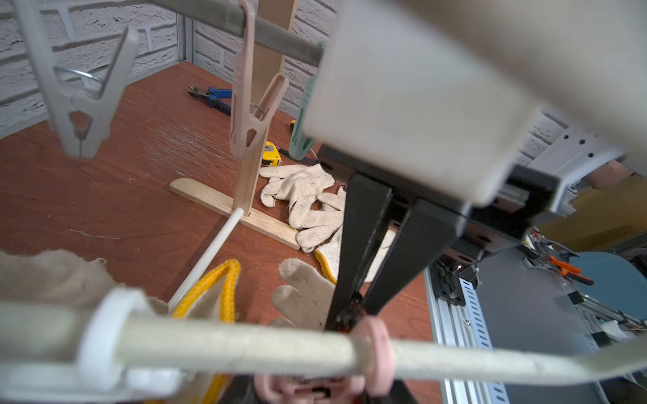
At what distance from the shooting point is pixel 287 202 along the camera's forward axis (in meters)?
0.44

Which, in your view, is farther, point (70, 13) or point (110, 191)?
point (70, 13)

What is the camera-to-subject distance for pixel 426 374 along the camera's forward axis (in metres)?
0.07

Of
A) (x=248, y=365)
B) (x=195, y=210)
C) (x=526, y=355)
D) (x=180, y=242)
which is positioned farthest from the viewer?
(x=195, y=210)

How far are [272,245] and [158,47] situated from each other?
0.55 metres

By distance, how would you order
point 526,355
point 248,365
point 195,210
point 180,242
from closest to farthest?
point 248,365 → point 526,355 → point 180,242 → point 195,210

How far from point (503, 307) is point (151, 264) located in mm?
673

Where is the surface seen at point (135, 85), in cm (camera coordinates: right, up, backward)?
(-38.1, 24.2, -47.3)

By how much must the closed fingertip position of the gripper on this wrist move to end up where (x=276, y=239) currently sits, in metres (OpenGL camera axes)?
(-0.070, 0.001, -0.284)

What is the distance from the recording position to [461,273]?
1.675ft

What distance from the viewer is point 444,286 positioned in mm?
460

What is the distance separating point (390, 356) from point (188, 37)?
0.80 metres

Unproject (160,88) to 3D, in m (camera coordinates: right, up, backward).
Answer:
(-0.344, 0.246, -0.494)

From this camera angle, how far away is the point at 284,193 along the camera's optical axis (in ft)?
1.41

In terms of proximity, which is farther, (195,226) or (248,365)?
(195,226)

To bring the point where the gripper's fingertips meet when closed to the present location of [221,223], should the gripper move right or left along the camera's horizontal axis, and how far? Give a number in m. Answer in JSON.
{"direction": "left", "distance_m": 0.153}

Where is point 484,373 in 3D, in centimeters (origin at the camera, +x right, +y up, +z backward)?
(5.6, -5.2, -7.6)

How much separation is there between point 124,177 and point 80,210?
0.228 ft

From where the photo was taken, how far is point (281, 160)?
483 mm

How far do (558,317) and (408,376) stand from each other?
2.574 ft

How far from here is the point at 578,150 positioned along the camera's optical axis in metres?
0.33

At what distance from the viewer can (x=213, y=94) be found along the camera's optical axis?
54.0 centimetres

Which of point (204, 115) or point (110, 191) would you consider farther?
point (204, 115)

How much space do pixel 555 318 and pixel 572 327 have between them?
5.4 cm

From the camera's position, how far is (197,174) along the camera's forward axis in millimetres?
395

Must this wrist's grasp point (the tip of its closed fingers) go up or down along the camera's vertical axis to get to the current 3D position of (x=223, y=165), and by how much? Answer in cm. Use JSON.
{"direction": "up", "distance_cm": 12.6}

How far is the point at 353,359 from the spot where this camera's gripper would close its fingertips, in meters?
0.03
